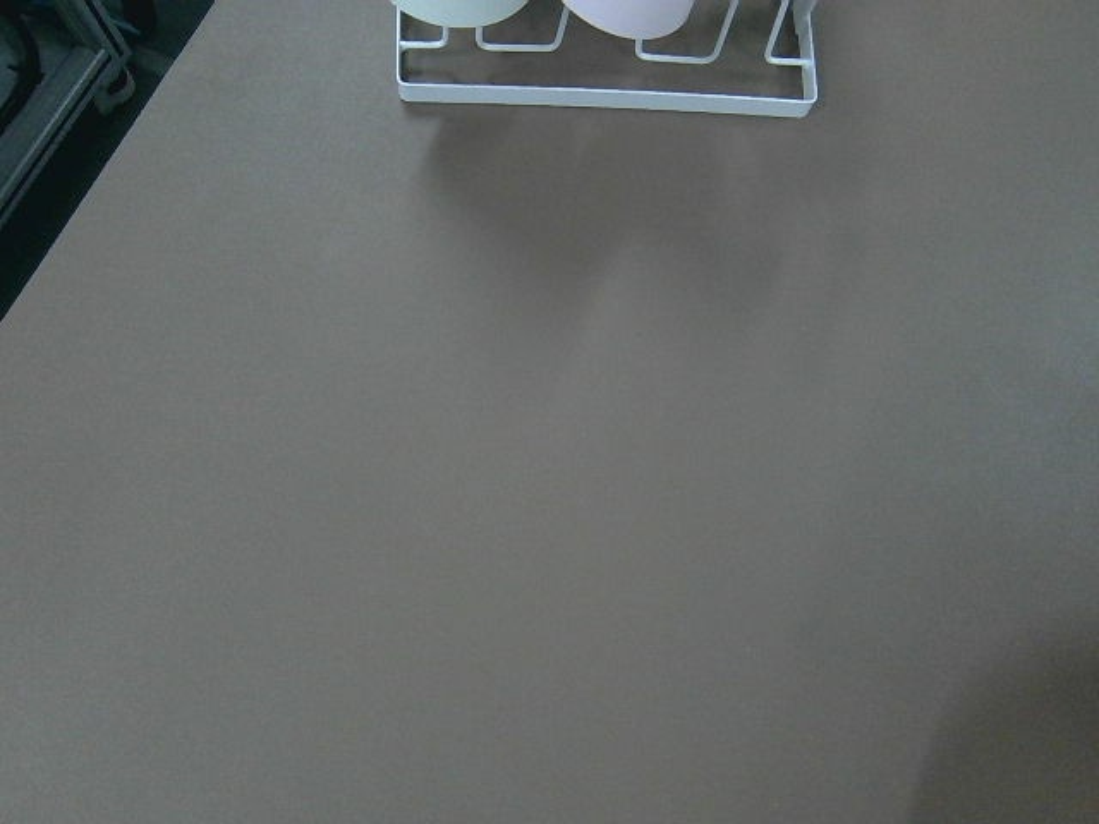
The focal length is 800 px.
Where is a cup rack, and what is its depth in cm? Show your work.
Location: (524, 72)
Edges: (397, 59), (814, 59)
Size in pixels = 814 - 397 = 417 px
Physical size ≈ 23.0 cm
Depth = focal length · physical size / size in pixels = 800 · 23.0 / 417 = 44.1 cm
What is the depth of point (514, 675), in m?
0.36
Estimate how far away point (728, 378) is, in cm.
40.8
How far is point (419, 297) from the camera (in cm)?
40.2
